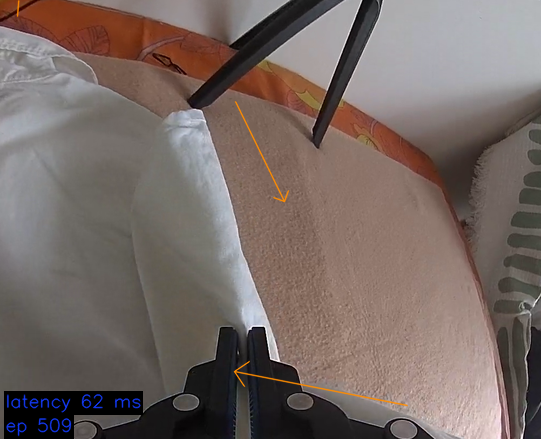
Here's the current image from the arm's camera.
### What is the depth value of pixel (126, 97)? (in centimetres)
Maybe 18 centimeters.

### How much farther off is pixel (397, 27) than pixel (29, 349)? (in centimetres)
Just about 22 centimeters.

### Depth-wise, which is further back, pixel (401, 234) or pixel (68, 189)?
Pixel (401, 234) is the more distant one.

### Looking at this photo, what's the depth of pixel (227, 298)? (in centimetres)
13 centimeters or so.

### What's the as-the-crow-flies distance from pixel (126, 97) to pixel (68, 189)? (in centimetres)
Roughly 8 centimeters.

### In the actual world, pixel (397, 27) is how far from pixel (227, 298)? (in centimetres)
36 centimeters or so.

